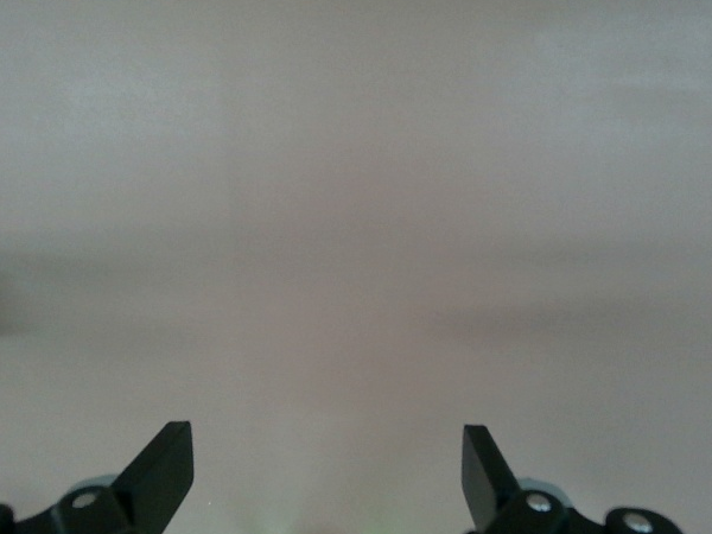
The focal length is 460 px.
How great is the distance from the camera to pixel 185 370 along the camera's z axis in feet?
2.00

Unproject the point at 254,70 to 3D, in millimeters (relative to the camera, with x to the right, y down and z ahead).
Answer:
(-113, -220, 515)

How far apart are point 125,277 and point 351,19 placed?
40.8cm

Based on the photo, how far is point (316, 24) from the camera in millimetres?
503

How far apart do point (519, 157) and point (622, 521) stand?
0.50 metres

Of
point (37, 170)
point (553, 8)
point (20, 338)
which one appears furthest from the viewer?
point (20, 338)

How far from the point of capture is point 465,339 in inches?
23.55

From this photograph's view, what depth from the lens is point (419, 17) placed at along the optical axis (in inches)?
19.73

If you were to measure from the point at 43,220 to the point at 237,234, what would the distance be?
236 mm

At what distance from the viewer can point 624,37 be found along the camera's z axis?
0.51 m

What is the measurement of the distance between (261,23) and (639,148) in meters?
0.46

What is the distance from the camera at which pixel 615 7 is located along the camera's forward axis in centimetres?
49.9

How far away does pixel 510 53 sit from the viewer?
510 mm

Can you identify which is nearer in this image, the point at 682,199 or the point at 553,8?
the point at 553,8

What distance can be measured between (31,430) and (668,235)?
880mm

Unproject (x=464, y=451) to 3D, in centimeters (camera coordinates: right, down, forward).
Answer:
(3.4, 5.9, 14.4)

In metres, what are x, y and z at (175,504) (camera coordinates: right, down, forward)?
(-0.053, 0.070, 0.135)

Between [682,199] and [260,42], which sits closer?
[260,42]

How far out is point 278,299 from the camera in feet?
1.91

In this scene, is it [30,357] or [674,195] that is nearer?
[674,195]

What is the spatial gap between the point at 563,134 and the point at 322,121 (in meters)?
0.28

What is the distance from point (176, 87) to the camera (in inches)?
20.44

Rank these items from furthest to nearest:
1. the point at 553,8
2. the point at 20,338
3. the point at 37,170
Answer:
the point at 20,338 → the point at 37,170 → the point at 553,8
